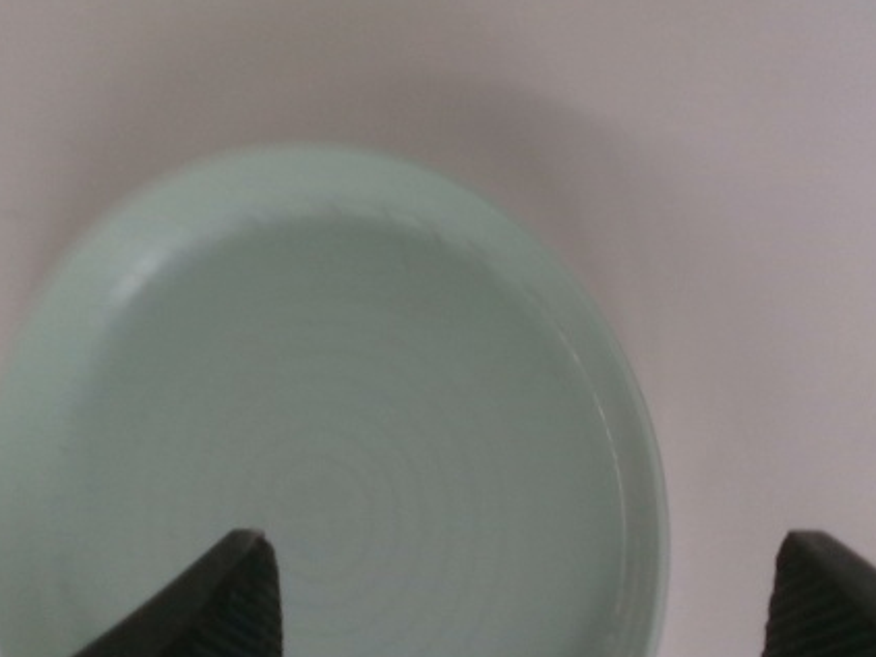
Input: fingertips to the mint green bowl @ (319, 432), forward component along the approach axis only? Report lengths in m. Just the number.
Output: 0.129
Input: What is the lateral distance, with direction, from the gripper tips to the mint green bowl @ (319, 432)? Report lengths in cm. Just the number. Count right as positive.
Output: -4.9
